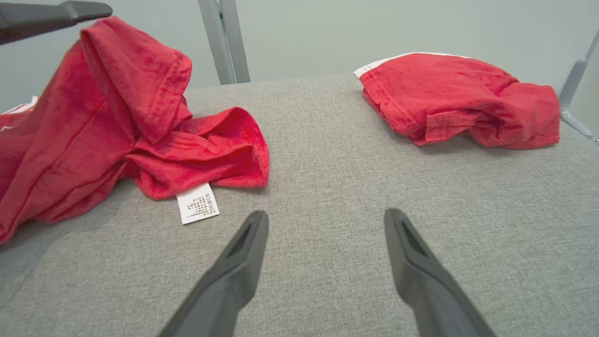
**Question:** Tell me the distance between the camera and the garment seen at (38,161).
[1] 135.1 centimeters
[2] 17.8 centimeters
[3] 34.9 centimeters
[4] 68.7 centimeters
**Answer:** 2

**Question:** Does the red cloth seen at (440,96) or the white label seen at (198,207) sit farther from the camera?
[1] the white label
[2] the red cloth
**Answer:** 2

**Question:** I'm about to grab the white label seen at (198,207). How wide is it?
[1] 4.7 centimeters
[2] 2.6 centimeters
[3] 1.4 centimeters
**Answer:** 2

